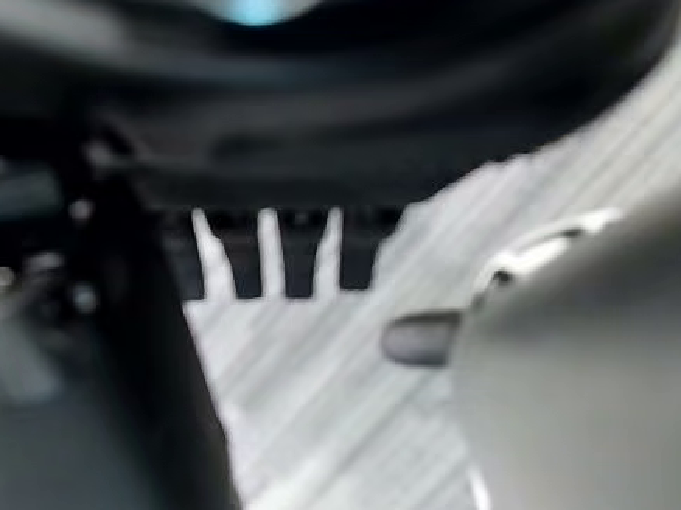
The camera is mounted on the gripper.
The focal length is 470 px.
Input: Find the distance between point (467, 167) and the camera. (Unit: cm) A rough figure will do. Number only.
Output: 7
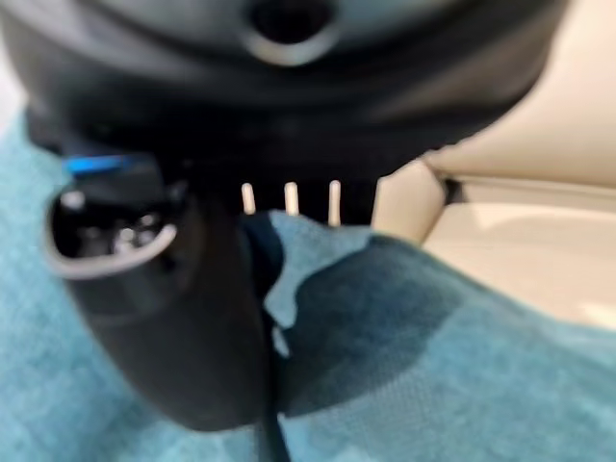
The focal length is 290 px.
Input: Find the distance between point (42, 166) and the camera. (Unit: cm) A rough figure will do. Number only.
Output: 8
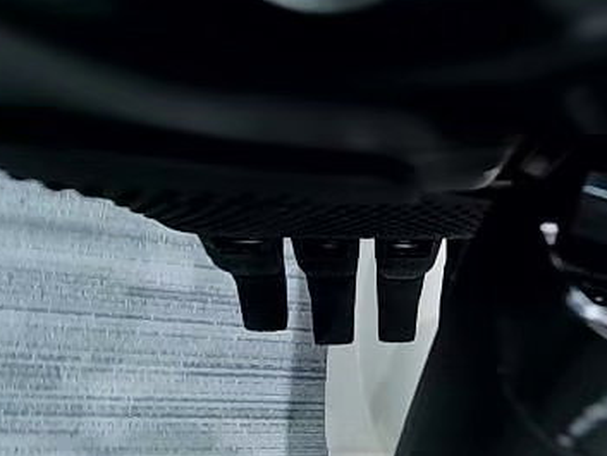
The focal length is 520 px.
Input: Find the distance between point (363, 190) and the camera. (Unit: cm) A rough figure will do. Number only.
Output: 7
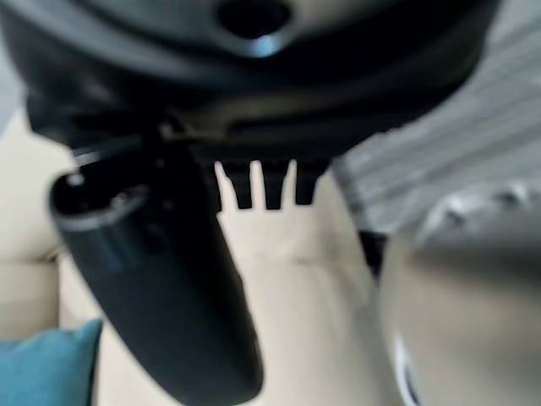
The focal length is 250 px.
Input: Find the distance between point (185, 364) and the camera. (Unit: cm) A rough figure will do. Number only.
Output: 8
